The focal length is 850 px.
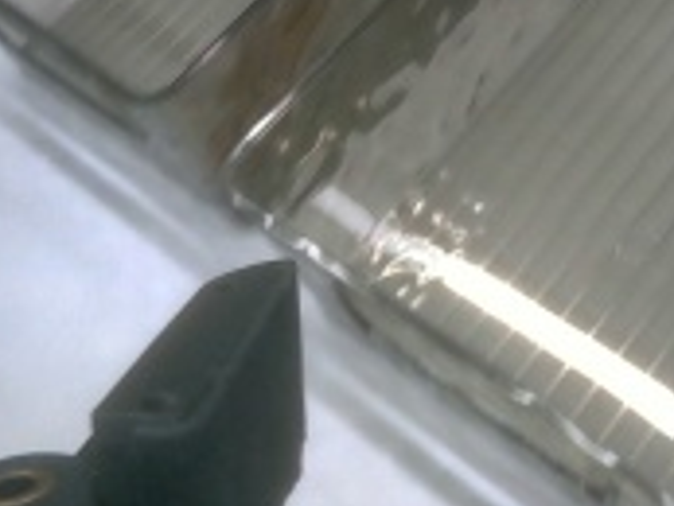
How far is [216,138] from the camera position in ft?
0.839

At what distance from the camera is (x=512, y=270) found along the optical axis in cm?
26.3

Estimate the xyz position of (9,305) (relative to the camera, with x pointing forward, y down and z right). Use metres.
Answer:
(0.316, 0.019, -0.113)

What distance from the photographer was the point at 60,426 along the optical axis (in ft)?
0.944

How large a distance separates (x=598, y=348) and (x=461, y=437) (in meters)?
0.048

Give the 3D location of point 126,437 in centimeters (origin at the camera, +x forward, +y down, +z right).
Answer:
(6.9, 1.4, -1.6)

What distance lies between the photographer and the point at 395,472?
24.8cm

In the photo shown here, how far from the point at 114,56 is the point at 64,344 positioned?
4.84 inches

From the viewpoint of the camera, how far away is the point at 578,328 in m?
0.248

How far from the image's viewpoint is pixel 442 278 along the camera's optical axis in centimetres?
26.9

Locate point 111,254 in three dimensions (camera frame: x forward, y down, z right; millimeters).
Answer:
(313, 1, -78)

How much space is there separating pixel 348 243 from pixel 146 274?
0.241 ft

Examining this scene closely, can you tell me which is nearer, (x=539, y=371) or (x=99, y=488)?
(x=99, y=488)

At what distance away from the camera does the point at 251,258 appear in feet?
0.970

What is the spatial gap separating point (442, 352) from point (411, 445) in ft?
0.261

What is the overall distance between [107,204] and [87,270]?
0.027 meters

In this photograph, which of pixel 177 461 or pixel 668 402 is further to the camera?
pixel 668 402

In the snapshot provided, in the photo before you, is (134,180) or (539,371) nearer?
(539,371)

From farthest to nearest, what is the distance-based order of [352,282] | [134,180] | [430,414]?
[134,180], [430,414], [352,282]

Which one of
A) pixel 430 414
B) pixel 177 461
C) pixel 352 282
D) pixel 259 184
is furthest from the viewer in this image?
pixel 430 414

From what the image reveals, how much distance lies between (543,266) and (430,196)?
47 millimetres

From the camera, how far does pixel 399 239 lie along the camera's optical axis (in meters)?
0.280

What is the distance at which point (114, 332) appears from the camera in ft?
0.979
